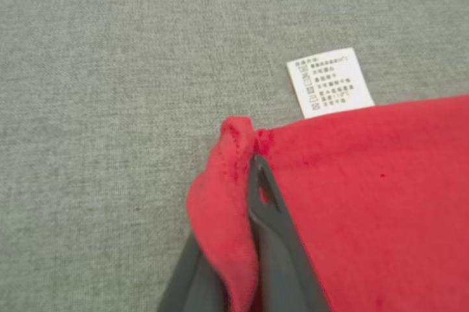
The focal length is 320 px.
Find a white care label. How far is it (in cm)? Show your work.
Pixel: (330, 82)
Opposite edges: (294, 92), (363, 75)
Size in pixels = √((363 - 294)² + (92 - 75)²) = 71 px
Actual size ≈ 2.7 cm
Depth = focal length · actual size / size in pixels = 320 · 2.7 / 71 = 12.2 cm
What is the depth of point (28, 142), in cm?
10.2
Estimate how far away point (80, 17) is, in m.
0.130
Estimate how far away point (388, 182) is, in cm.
9.6
